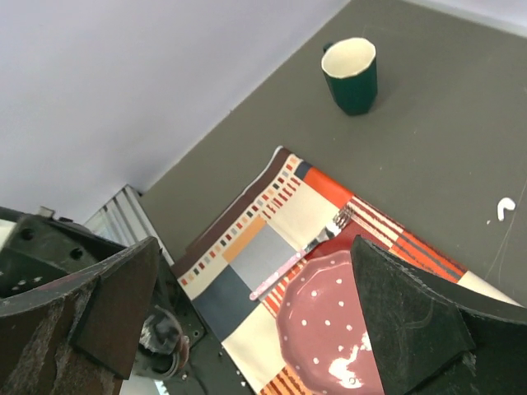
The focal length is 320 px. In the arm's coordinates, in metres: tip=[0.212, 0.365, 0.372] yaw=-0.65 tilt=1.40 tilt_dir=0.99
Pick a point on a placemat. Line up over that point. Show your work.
Placemat: at (282, 210)
Going straight down, the gripper lands at: (352, 334)
Offset right in the image: about -0.092 m
Offset up in the image: about 0.207 m
Image right, in the arm's axes = (cos(yaw), sin(yaw)) = (cos(-0.65), sin(-0.65)) = (0.796, -0.605)
Image up, in the arm's axes = (-sin(yaw), cos(yaw)) = (0.605, 0.796)
Move = offset right * image right + offset up * image up = -0.092 * (0.796, -0.605) + 0.207 * (0.605, 0.796) = (0.052, 0.220) m
Target = tip + move = (0.212, 0.365) + (0.052, 0.220) = (0.264, 0.585) m
Distance to move = sqrt(0.052^2 + 0.220^2) = 0.226 m
Lined up already (within 0.02 m)? 0.226 >= 0.02, so no
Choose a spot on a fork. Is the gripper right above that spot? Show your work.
Fork: at (341, 220)
Going straight down, the gripper lands at: (352, 334)
Offset right in the image: about 0.005 m (measured in the arm's xy plane; from this camera angle, the point appears left of the landing spot)
Offset up in the image: about 0.168 m
Image right, in the arm's axes = (cos(yaw), sin(yaw)) = (cos(-0.65), sin(-0.65)) = (0.796, -0.605)
Image up, in the arm's axes = (-sin(yaw), cos(yaw)) = (0.605, 0.796)
Move = offset right * image right + offset up * image up = 0.005 * (0.796, -0.605) + 0.168 * (0.605, 0.796) = (0.106, 0.131) m
Target = tip + move = (0.212, 0.365) + (0.106, 0.131) = (0.318, 0.496) m
Distance to move = sqrt(0.106^2 + 0.131^2) = 0.169 m
Lined up (within 0.02 m)? 0.169 >= 0.02, so no
